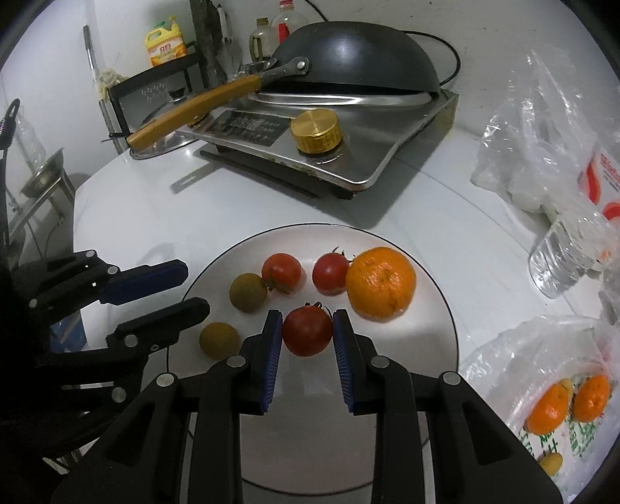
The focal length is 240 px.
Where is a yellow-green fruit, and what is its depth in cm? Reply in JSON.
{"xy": [248, 292], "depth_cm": 15.1}
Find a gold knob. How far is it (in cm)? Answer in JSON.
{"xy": [316, 132], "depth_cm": 15.9}
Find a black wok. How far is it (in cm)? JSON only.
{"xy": [349, 58], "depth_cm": 22.7}
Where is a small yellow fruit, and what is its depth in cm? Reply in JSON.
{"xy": [219, 340], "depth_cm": 13.3}
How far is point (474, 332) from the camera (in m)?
0.144
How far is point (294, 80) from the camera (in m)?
0.259
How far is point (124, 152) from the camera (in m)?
0.471
